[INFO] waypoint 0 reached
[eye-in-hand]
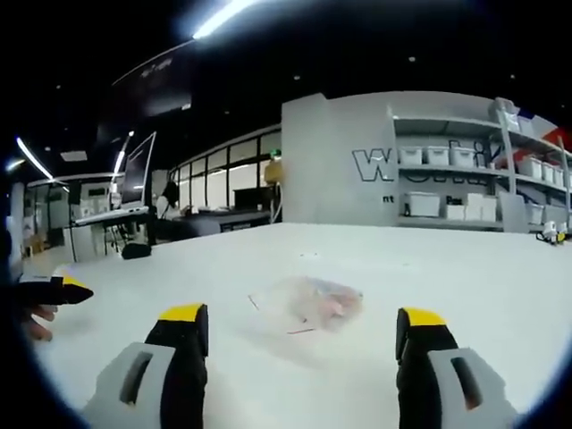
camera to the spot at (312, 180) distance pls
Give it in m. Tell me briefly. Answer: The depth at the spot at (312, 180) is 2.68 meters.
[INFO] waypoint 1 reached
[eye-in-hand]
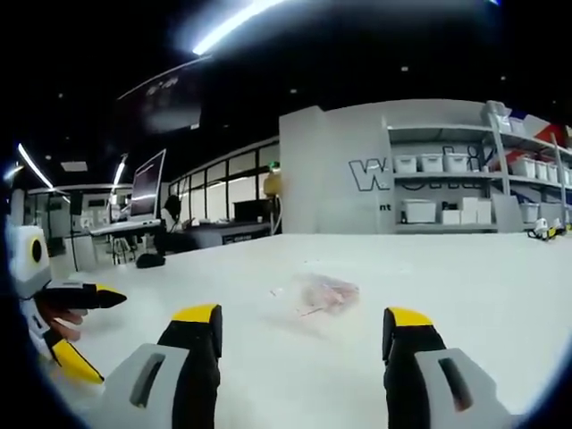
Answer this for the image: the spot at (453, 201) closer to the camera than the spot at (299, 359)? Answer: no
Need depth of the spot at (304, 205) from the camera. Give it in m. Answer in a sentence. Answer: The camera is separated from the spot at (304, 205) by 2.80 meters.
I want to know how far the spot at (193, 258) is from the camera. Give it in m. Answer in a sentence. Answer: Measured from the camera, the spot at (193, 258) is 0.55 meters away.
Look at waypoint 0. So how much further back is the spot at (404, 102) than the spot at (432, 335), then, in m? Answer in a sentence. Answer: Compared with the spot at (432, 335), the spot at (404, 102) is farther from the lens by 1.93 meters.
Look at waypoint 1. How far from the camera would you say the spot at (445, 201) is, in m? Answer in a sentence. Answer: The camera sees the spot at (445, 201) at a depth of 1.97 meters.
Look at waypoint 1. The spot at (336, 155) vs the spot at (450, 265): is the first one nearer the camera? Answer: no
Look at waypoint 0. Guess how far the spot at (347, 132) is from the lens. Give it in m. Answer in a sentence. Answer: The camera is separated from the spot at (347, 132) by 2.44 meters.
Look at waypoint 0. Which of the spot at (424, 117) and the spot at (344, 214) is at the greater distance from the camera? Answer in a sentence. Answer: Between the spot at (424, 117) and the spot at (344, 214), the object deeper in the scene is the spot at (344, 214).
